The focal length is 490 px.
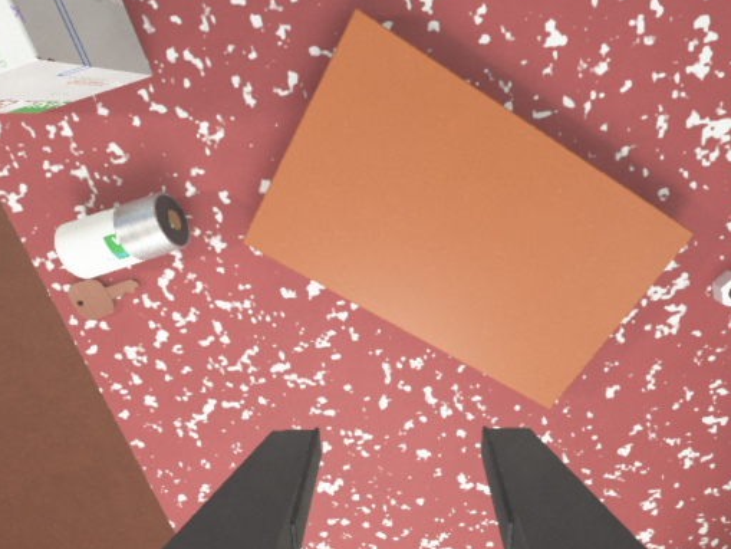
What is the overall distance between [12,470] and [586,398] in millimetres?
1750

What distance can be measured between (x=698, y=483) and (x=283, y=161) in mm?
365

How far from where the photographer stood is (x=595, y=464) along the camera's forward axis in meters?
0.34

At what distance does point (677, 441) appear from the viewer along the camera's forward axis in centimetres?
32.7

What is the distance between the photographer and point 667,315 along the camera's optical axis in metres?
0.30

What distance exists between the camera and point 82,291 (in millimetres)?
321

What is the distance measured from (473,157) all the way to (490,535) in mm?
288

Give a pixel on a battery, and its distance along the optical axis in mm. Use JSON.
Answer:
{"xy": [122, 236], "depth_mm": 276}

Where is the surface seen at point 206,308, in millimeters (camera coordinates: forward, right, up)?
(322, -101, -22)

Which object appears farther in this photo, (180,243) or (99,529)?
(99,529)

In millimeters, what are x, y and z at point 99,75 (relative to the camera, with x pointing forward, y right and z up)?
(246, -124, 93)

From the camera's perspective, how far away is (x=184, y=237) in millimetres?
294

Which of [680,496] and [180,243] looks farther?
[680,496]

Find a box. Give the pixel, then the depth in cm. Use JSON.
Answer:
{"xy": [458, 217], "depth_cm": 26.7}

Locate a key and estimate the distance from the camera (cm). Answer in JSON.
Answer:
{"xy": [98, 296], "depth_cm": 32.1}

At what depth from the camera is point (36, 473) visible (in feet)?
4.92

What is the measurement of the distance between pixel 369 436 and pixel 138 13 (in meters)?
0.29

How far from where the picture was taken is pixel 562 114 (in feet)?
0.88

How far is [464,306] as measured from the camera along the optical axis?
0.929 feet
